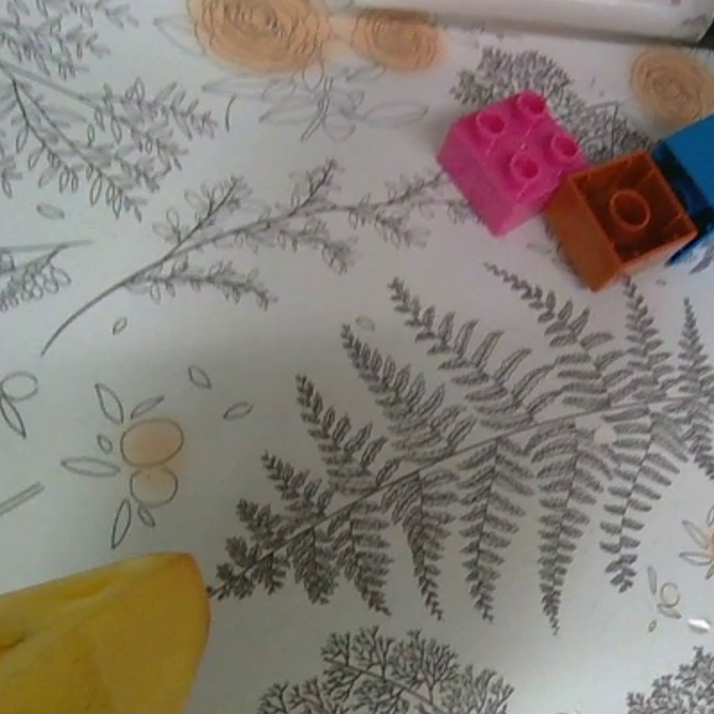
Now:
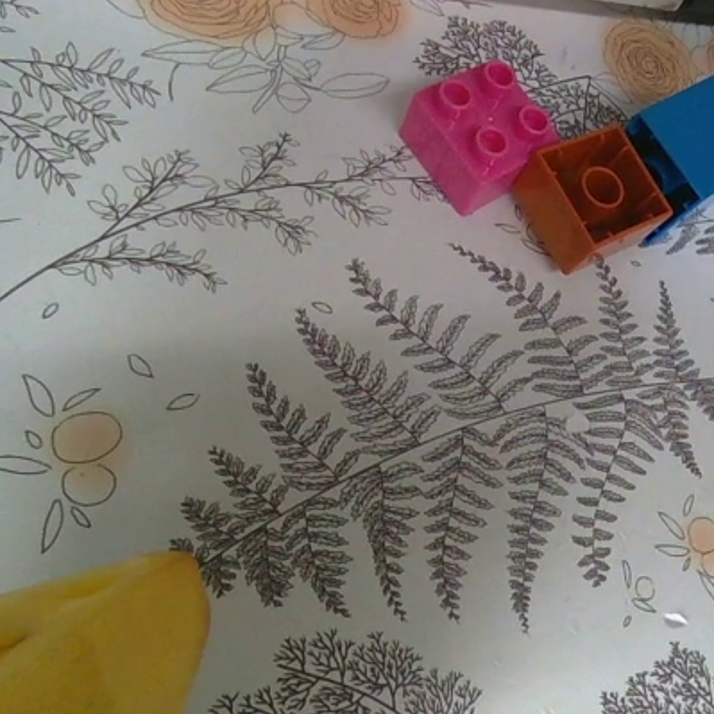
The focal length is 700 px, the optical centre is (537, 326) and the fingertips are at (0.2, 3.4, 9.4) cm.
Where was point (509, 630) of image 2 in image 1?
[539, 632]
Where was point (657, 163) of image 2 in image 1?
[682, 187]
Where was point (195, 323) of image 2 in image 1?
[249, 337]
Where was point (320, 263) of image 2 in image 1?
[363, 282]
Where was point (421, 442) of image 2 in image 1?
[457, 451]
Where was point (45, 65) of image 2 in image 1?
[116, 100]
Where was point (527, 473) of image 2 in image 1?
[557, 482]
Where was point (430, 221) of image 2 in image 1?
[466, 242]
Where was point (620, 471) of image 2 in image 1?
[646, 481]
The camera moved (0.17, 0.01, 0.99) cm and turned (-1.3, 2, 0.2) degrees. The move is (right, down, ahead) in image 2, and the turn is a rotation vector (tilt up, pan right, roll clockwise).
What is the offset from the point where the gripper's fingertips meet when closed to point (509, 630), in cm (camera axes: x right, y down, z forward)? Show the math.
In image 1: (539, 632)
Lens distortion: small
Corrected for the turn = (539, 632) rotated by (1.3, -2, -0.2) degrees = (516, 613)
Disparity in y = 613 − 630 = -17 px
Pixels from centre = 613 − 326 = 287 px
Depth = (focal length × move down − pixels from centre × move ahead) / disparity = (700 × 0.01 − 287 × 0.99) / (-17) = (7 − 284.13) / (-17) = -277.13 / (-17) = 16.3 cm
Right of the camera = (x − centre x) × depth / focal length = (509 − 537) × 16.3 / 700 = -0.7 cm
Down from the camera = (y − centre y) × depth / focal length = (630 − 326) × 16.3 / 700 = 7.1 cm
Offset = (right, down, depth) − fingertips = (-0.7, 7.1, 16.3) − (0.2, 3.4, 9.4) = (-0.9, 3.7, 6.9) cm
Is that point where the fingertips would close? no
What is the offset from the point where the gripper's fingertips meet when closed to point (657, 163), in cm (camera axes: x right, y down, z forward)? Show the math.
In image 1: (682, 187)
Lens distortion: small
Corrected for the turn = (682, 187) rotated by (1.3, -2, -0.2) degrees = (657, 171)
Disparity in y = 171 − 163 = 8 px, too small to triangulate
Depth by eye ≈ 20.9 cm
Right of the camera = (x − centre x) × depth / focal length = (657 − 537) × 20.9 / 700 = 3.6 cm
Down from the camera = (y − centre y) × depth / focal length = (163 − 326) × 20.9 / 700 = -4.9 cm
Offset = (right, down, depth) − fingertips = (3.6, -4.9, 20.9) − (0.2, 3.4, 9.4) = (3.4, -8.3, 11.5) cm
Is that point where the fingertips would close? no
